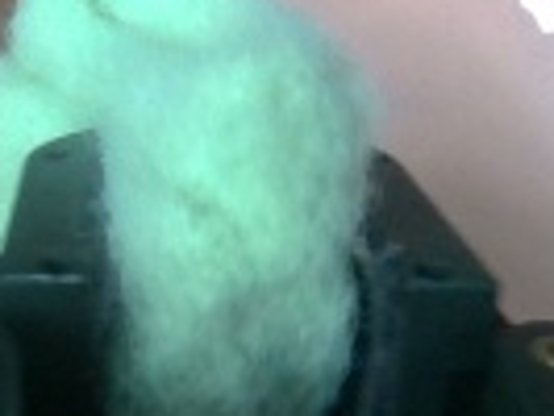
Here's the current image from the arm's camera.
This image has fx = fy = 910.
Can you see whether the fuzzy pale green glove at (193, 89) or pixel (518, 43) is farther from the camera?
pixel (518, 43)

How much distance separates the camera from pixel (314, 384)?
0.083 meters

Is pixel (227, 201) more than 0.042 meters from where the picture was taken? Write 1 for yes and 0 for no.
1

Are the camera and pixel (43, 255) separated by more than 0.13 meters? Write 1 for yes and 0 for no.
0

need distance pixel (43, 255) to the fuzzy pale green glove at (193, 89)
0.020 meters

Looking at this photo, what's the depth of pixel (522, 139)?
0.184 meters

